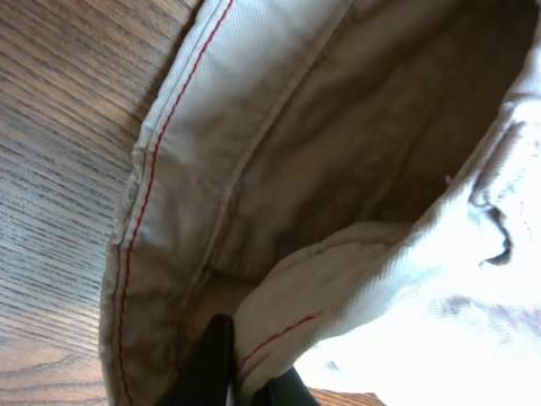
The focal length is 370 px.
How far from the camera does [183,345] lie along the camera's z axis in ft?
0.444

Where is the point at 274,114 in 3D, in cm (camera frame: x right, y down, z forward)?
(0.1, -3.1, 12.9)

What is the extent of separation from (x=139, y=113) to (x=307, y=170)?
6.3cm

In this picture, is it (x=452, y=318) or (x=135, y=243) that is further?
(x=452, y=318)

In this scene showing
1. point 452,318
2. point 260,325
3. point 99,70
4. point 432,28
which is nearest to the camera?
point 260,325

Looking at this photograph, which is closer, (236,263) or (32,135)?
(32,135)

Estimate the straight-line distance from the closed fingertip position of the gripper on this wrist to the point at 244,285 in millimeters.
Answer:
50

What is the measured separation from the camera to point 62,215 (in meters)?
0.126

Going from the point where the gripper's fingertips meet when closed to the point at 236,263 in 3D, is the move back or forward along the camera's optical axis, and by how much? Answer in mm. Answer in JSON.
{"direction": "forward", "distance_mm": 49}

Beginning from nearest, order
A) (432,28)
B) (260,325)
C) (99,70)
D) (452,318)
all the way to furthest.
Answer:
(260,325), (99,70), (432,28), (452,318)

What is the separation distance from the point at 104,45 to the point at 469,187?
129 mm

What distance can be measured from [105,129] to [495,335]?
189mm

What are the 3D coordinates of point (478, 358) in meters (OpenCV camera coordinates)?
(0.099, 0.074, 0.182)

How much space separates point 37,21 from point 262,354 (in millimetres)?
109

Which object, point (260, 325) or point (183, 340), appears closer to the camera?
point (260, 325)

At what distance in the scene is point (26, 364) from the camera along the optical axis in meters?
0.148

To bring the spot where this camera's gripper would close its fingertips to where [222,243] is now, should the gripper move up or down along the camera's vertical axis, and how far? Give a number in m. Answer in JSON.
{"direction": "up", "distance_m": 0.019}

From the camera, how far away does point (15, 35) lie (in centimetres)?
9.9

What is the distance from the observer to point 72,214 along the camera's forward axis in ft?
0.416

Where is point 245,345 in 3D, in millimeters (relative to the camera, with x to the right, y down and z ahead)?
(-5, 30, 77)

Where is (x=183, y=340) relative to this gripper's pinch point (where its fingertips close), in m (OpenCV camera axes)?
(-0.025, 0.018, 0.041)

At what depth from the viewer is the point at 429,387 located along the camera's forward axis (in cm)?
19.0

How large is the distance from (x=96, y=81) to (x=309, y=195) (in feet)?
0.276

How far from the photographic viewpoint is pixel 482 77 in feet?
0.466

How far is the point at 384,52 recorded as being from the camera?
0.129 m

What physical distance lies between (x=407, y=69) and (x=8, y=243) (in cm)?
15.7

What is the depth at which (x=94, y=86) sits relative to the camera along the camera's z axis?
11.1 centimetres
